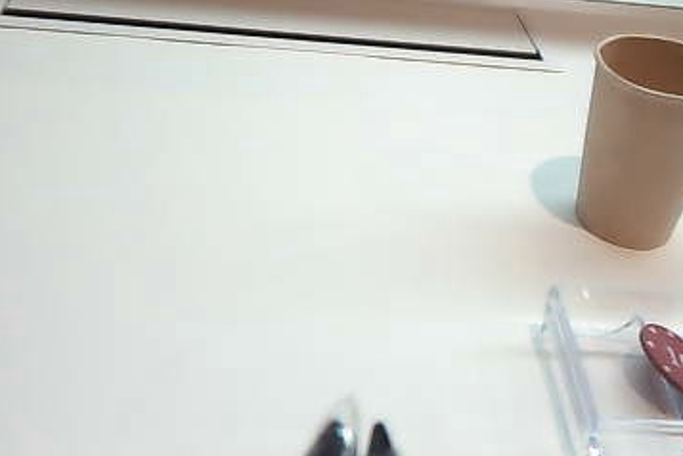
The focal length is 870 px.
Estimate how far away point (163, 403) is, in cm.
31.3
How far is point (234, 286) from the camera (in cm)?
37.2
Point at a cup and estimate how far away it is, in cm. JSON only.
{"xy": [664, 96], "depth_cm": 39.5}
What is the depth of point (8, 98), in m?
0.477
